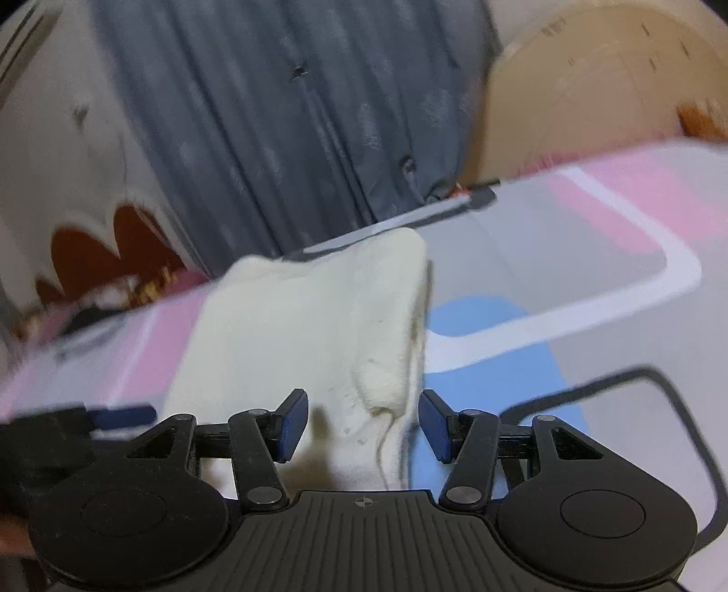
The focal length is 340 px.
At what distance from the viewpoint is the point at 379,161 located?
1006 mm

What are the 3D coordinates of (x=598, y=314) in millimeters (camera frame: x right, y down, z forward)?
(130, -1, 155)

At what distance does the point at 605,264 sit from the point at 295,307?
0.206m

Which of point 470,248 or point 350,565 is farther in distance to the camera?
point 470,248

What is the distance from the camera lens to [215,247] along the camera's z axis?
1.237 meters

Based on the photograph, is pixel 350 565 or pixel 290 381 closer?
pixel 350 565

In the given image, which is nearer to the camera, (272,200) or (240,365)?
(240,365)

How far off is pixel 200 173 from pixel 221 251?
0.333 metres

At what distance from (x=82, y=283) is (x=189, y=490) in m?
1.991

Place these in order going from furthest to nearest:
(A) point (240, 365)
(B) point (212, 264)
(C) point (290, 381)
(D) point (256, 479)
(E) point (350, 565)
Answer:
(B) point (212, 264) → (A) point (240, 365) → (C) point (290, 381) → (D) point (256, 479) → (E) point (350, 565)

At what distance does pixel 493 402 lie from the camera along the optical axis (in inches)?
5.77

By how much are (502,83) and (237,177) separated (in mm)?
976

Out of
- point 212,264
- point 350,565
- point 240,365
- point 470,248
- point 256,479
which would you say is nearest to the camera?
point 350,565

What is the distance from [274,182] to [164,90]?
1.868ft

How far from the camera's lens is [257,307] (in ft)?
0.727

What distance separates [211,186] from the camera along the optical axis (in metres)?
1.066

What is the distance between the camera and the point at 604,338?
14.4 cm

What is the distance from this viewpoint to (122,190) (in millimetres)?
1126

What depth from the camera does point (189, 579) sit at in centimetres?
3.3

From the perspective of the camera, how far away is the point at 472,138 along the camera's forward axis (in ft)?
3.123

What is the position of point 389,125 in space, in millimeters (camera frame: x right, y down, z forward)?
(75, -596, 933)

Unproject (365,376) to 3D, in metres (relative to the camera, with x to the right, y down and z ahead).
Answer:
(0.000, 0.025, 0.140)

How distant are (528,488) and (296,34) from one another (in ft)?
3.979
